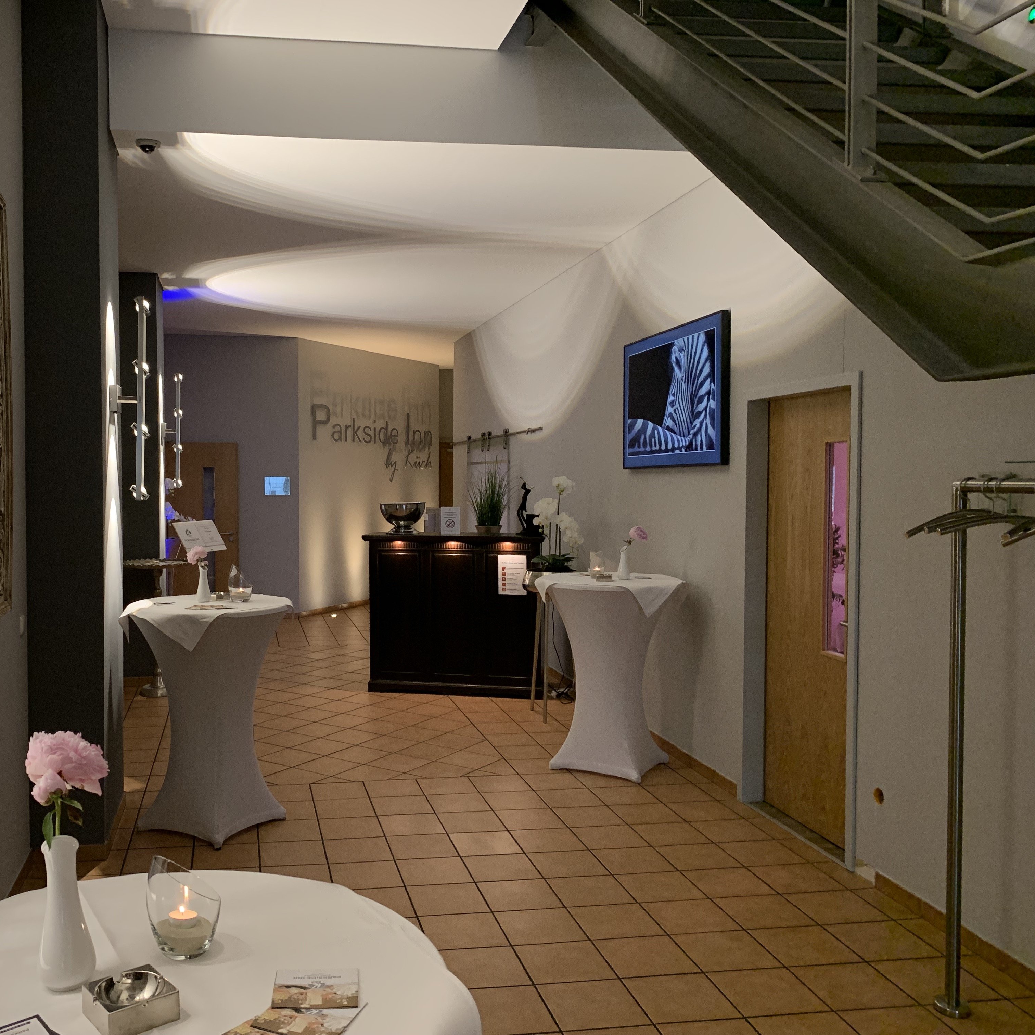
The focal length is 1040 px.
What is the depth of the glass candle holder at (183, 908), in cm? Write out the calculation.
Edges: (176, 863), (176, 960)
Actual span ≈ 12.3 cm
Span in the image = 960 - 863 = 97 px
Distance = focal length · actual span / span in the image = 1040 · 12.3 / 97 = 131.9 cm
